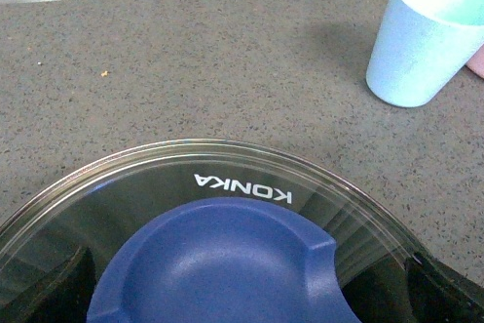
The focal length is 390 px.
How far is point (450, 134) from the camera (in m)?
0.302
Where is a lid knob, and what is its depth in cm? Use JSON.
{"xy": [236, 312], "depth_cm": 8.1}
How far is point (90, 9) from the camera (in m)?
0.371
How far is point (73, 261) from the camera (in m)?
0.091
